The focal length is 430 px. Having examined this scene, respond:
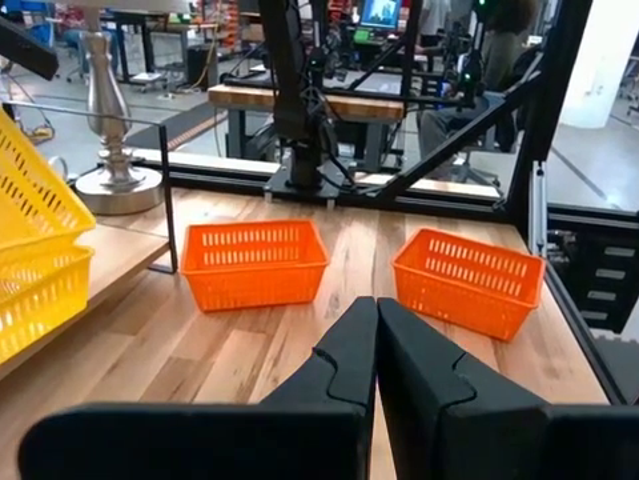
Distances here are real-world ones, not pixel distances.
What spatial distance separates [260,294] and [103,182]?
0.39m

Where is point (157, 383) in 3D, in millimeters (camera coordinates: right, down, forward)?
(-141, 126, 384)

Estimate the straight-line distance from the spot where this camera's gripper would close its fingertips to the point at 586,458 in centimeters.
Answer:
7.5

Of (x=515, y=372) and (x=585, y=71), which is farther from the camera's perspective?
(x=585, y=71)

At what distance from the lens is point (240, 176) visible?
817 mm

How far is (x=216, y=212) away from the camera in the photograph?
27.71 inches

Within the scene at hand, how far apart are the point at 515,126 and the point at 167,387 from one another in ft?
2.04

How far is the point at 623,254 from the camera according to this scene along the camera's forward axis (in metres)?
0.68

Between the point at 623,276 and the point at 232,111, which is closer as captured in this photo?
the point at 623,276

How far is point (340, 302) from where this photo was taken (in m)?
0.50

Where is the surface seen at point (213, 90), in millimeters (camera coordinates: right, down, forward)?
(-429, -611, 1788)

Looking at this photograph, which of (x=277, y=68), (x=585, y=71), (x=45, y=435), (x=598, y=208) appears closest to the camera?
(x=45, y=435)

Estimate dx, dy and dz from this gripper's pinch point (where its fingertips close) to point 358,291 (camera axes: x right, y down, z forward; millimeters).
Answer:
(32, 42, 411)

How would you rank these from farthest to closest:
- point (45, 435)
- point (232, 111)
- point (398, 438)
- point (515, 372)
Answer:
point (232, 111) > point (515, 372) > point (398, 438) > point (45, 435)

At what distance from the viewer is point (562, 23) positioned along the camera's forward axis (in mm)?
572

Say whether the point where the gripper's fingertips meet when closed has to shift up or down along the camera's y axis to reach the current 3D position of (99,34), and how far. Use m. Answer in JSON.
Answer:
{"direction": "up", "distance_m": 0.304}

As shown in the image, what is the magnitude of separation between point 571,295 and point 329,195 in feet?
1.52

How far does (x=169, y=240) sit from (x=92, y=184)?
25.3cm

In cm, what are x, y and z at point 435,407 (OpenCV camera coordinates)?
(1.6, 2.3, 5.9)

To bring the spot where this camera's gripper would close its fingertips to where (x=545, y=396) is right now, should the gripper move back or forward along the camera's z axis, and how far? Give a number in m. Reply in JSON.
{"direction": "forward", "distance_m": 0.270}

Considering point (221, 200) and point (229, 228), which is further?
point (221, 200)

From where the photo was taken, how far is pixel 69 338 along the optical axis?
1.417 feet

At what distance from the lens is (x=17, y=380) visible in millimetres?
382

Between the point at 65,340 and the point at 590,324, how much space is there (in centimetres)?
80.5

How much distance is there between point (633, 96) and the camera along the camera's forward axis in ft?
14.87

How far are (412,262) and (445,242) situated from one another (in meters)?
0.05

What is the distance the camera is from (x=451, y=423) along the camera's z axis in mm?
54
